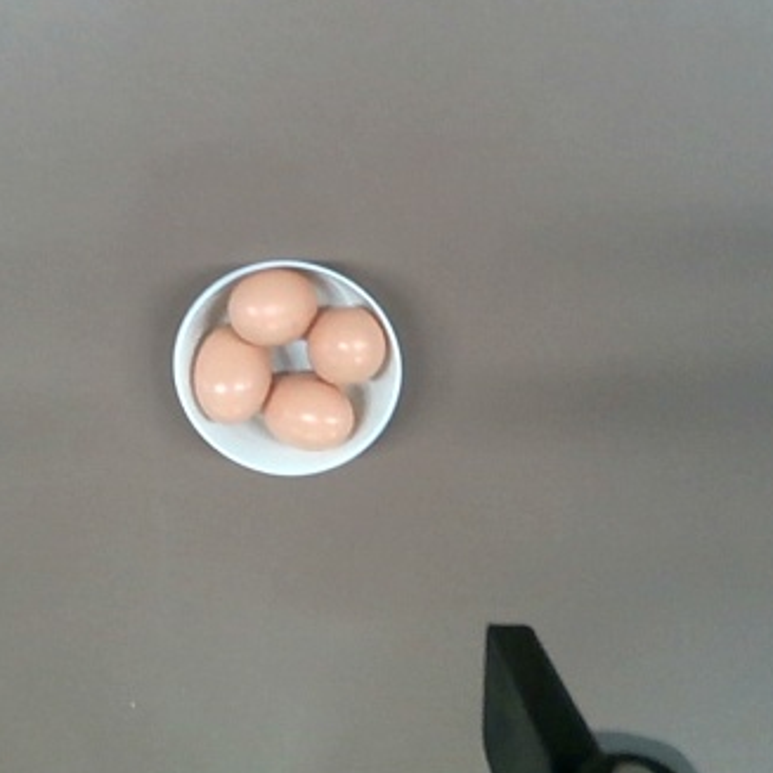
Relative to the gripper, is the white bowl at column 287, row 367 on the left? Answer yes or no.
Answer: No.
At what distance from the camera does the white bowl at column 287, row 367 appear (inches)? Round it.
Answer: Depth: 20 in.
